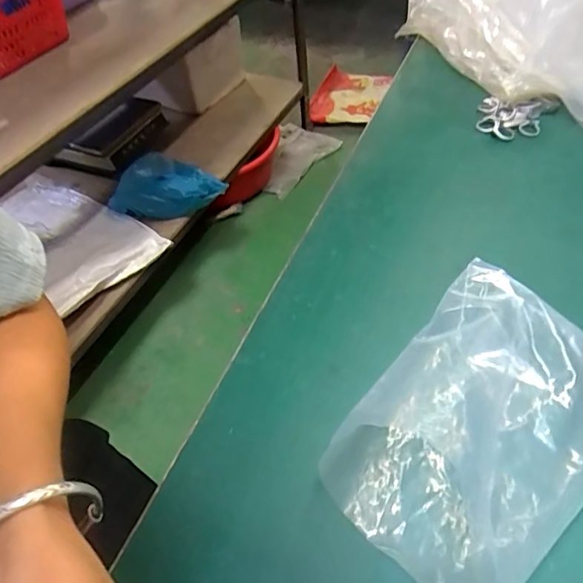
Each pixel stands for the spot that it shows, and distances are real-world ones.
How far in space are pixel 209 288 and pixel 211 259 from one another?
0.096 metres

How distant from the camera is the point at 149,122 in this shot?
59.97 inches

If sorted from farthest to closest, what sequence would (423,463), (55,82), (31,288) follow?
1. (55,82)
2. (31,288)
3. (423,463)

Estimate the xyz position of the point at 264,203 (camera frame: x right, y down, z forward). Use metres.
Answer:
(-0.086, -0.278, 1.538)

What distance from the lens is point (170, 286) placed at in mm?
1361

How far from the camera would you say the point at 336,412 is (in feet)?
0.995

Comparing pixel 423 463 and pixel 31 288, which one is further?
pixel 31 288

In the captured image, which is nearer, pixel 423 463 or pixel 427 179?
pixel 423 463

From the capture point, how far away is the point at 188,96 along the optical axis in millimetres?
1604

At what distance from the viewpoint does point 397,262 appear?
0.397 meters

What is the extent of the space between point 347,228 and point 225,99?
138.1cm

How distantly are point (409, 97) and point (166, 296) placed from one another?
0.939m

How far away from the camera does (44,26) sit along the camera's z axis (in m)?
1.047

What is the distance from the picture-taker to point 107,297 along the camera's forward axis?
110.1 centimetres

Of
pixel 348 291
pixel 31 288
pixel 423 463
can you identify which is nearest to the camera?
pixel 423 463

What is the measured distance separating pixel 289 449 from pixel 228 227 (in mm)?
1259

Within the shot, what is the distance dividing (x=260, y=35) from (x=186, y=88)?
1.225m

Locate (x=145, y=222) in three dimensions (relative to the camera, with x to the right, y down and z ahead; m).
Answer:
(-0.372, -0.177, 1.239)

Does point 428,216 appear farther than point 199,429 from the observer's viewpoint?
Yes

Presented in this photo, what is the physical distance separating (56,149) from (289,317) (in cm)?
135.8

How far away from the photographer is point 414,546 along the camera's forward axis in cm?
25.2

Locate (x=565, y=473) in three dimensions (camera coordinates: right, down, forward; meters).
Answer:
(0.154, 0.102, 0.272)

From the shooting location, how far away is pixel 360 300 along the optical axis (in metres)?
0.367
